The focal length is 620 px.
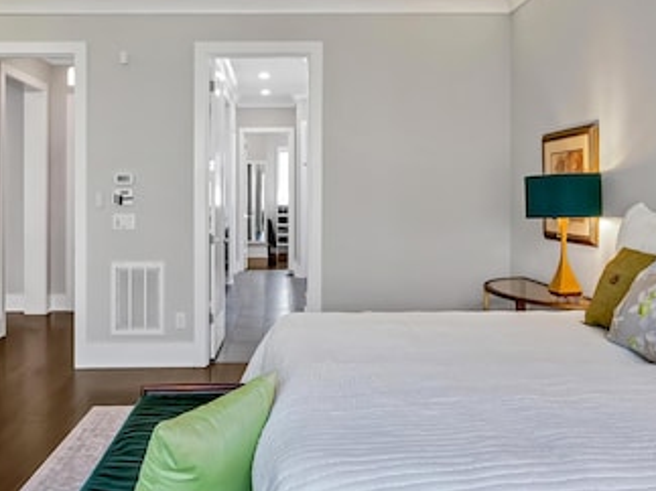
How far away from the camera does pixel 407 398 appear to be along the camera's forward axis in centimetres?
158

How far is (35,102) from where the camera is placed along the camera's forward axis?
613 centimetres

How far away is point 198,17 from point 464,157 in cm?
220

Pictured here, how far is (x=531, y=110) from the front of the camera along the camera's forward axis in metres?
4.25

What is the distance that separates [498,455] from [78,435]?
2.54 metres

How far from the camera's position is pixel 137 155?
4.37m

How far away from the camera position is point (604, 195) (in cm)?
333

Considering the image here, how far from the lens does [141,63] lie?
432 cm

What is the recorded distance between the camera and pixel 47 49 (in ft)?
13.9

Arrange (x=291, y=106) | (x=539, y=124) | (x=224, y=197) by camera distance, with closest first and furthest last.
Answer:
(x=539, y=124)
(x=224, y=197)
(x=291, y=106)

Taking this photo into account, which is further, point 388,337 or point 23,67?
point 23,67

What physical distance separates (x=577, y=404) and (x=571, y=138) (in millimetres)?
2452

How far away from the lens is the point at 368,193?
4.56 metres

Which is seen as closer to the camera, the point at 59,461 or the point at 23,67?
the point at 59,461

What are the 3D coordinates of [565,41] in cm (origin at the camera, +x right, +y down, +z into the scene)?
(140, -122, 373)

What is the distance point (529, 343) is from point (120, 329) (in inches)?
124

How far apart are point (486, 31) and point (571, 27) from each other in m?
0.95

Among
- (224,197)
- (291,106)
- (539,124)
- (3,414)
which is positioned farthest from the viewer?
(291,106)

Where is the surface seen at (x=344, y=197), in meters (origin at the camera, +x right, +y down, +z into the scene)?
(0.11, -0.36, 4.55)

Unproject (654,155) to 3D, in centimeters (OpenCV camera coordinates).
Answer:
(147, -42, 292)

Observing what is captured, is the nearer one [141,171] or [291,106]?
[141,171]

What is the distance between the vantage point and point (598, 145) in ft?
11.1

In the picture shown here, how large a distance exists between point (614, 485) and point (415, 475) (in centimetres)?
36
